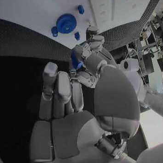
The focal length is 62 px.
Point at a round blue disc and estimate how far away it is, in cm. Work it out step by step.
Pixel: (66, 23)
Edges: (66, 13), (66, 33)
Apparent size = 33 - 13 = 20 px
Physical size: about 4.7 cm
Distance = focal length * physical size / apparent size = 62 * 4.7 / 20 = 14.6 cm
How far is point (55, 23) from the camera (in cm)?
14.0
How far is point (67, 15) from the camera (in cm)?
12.8
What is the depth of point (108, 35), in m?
0.291
